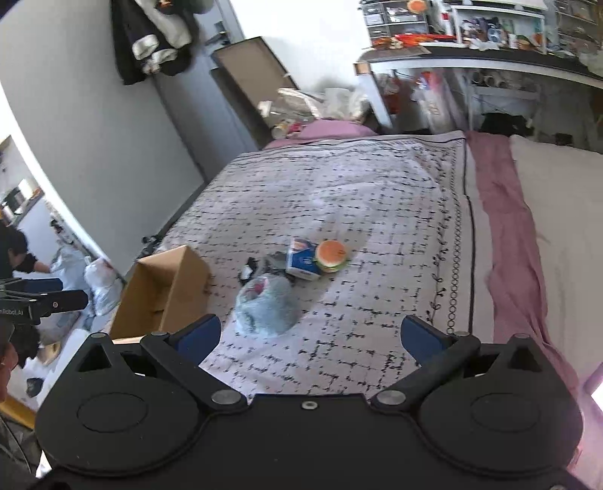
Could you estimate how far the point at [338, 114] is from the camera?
approx. 0.922 m
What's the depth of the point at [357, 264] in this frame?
approx. 0.452 m
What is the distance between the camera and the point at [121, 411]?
approx. 0.043 m
